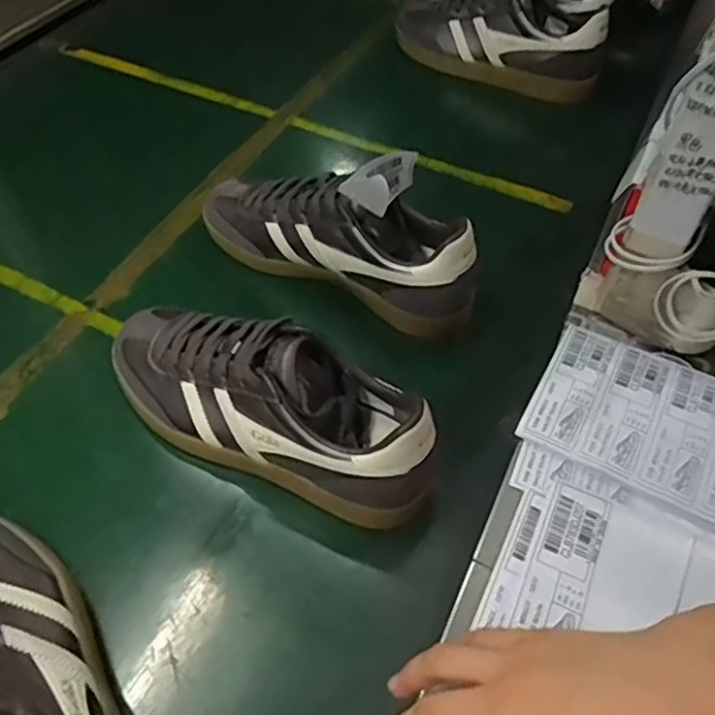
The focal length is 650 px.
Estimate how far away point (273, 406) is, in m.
0.42
